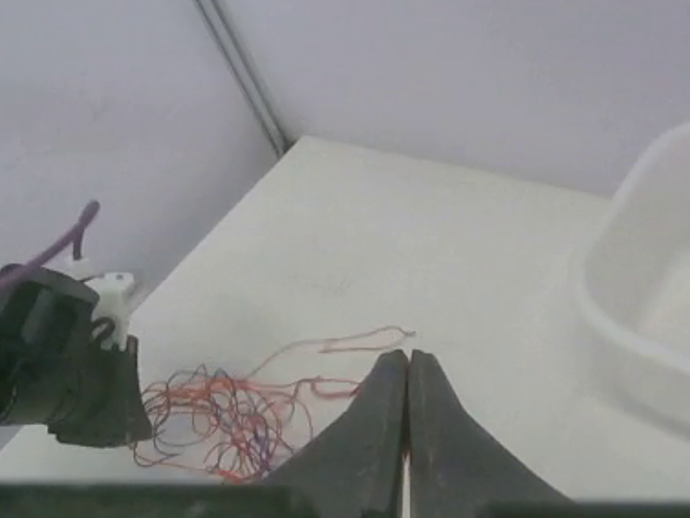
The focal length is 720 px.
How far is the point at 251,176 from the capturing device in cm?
119.8

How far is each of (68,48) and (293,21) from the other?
0.924 feet

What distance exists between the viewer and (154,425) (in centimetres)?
83.6

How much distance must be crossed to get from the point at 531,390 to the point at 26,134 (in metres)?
0.672

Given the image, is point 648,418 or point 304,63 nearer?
point 648,418

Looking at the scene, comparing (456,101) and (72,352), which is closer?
(72,352)

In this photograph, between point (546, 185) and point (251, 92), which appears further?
point (251, 92)

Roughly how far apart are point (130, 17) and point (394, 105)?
0.363 m

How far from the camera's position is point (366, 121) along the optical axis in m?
1.030

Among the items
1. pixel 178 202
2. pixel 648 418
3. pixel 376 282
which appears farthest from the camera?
pixel 178 202

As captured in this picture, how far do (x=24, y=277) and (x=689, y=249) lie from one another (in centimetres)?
61.2

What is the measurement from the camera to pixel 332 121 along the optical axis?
108.6 cm

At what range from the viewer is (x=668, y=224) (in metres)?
0.679

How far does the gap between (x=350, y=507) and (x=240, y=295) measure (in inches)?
34.94

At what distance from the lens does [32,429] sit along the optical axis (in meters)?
0.914

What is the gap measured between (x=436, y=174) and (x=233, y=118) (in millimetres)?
357

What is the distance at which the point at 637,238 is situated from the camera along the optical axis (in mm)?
651

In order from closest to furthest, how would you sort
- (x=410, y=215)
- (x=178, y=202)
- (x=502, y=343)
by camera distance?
(x=502, y=343)
(x=410, y=215)
(x=178, y=202)

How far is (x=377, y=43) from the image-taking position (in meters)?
0.887

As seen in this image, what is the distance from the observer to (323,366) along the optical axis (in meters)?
0.812

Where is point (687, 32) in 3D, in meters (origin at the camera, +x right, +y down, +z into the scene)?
(0.307, -0.204, 0.616)

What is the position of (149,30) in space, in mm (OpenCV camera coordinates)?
(-259, -307, 992)

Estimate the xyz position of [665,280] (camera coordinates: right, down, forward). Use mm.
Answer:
(328, 21, 699)
